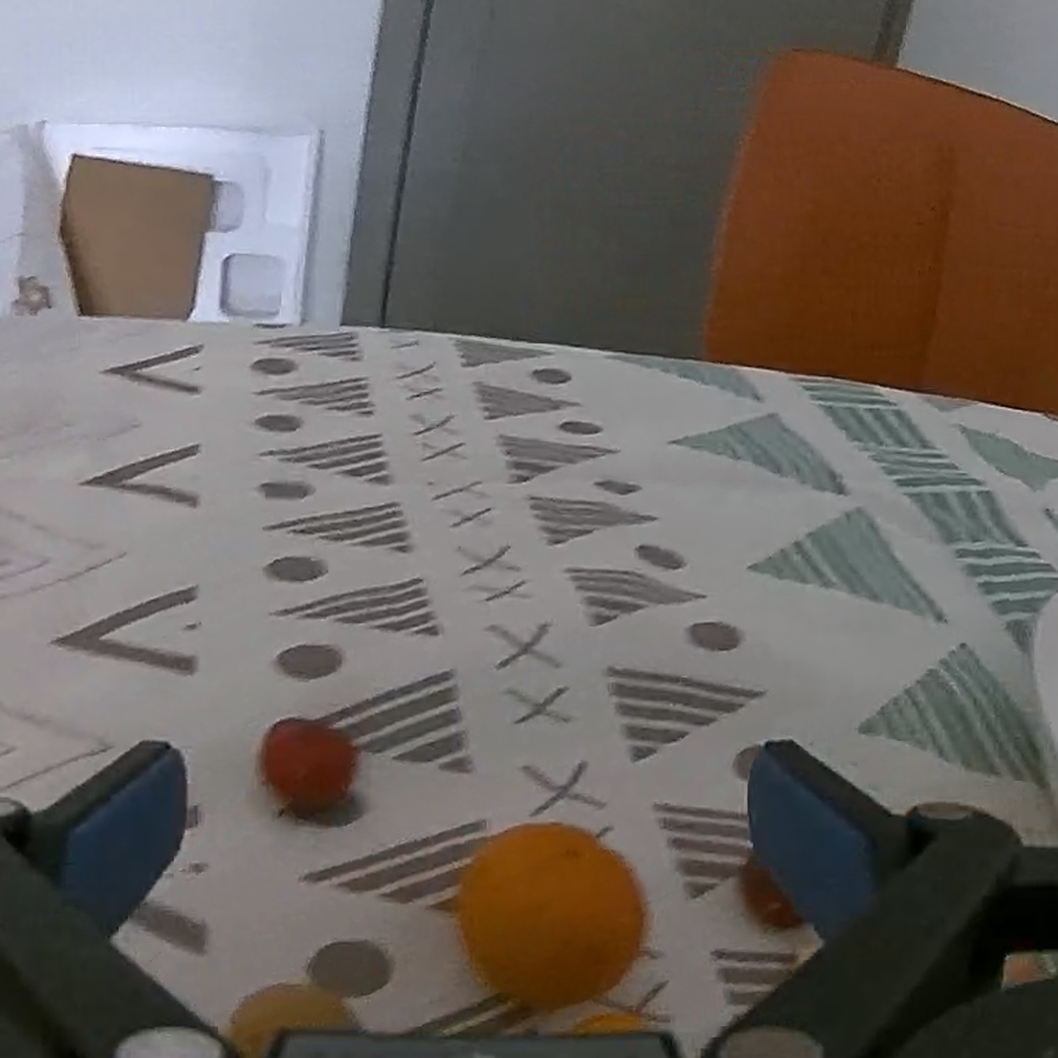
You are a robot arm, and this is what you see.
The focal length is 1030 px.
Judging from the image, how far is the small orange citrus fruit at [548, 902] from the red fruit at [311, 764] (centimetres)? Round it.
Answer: 7
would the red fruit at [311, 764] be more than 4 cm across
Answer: No
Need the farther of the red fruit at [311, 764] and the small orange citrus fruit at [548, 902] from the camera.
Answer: red fruit
